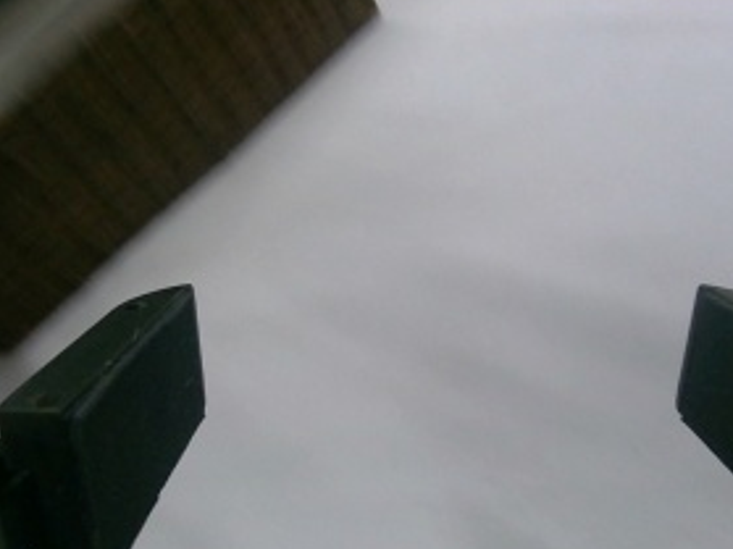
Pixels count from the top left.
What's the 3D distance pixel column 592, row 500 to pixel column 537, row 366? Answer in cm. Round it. around 5 centimeters
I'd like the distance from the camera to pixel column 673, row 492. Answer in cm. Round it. around 17 centimeters
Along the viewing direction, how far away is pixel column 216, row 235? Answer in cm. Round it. around 35 centimeters
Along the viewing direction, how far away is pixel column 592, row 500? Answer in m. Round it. around 0.18 meters
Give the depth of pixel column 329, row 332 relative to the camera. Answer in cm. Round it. around 27 centimeters
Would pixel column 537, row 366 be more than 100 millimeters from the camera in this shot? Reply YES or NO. YES
